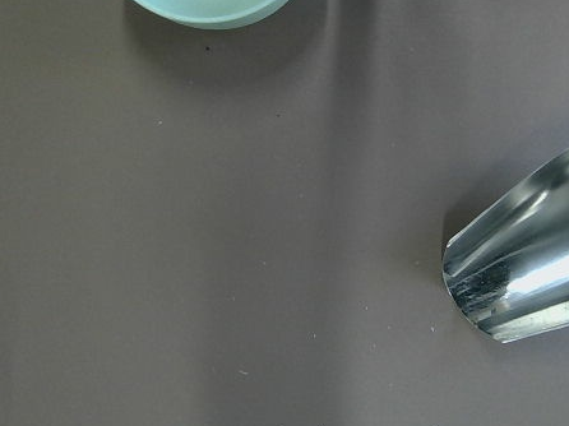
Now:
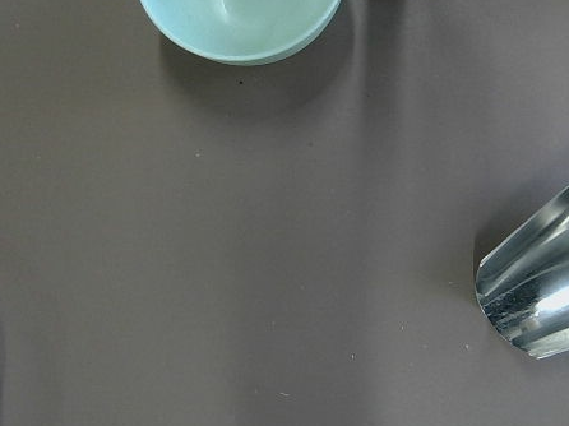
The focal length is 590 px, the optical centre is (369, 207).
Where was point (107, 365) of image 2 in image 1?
[59, 338]
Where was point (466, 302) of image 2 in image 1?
[432, 283]
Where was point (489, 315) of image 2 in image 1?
[455, 297]
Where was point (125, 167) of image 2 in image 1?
[83, 133]
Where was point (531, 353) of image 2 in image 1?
[496, 337]
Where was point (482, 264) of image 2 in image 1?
[450, 244]
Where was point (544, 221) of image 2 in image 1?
[514, 202]
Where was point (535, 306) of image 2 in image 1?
[503, 289]
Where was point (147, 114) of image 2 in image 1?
[107, 78]
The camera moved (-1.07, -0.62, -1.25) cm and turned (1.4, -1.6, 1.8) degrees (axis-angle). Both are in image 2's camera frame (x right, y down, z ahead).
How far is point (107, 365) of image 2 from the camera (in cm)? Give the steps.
Match in image 1: (59, 338)
Lens distortion: small
Without the rotation = (59, 338) rotated by (-1.4, 1.6, -1.8) degrees = (82, 361)
Disparity in x = 82 - 107 = -25 px
Pixels from centre = 82 - 369 = -287 px
Depth = (focal length * move right - pixels from centre * move ahead) / disparity = (590 * (-1.07) - (-287) * (-1.25)) / (-25) = (-631.3 - 358.75) / (-25) = -990.05 / (-25) = 39.6 cm
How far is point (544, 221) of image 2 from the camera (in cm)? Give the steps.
Match in image 1: (514, 202)
Lens distortion: small
Without the rotation = (514, 202) rotated by (-1.4, 1.6, -1.8) degrees = (532, 212)
Disparity in x = 532 - 544 = -12 px
Pixels from centre = 532 - 369 = 163 px
Depth = (focal length * move right - pixels from centre * move ahead) / disparity = (590 * (-1.07) - 163 * (-1.25)) / (-12) = (-631.3 - (-203.75)) / (-12) = -427.55 / (-12) = 35.6 cm
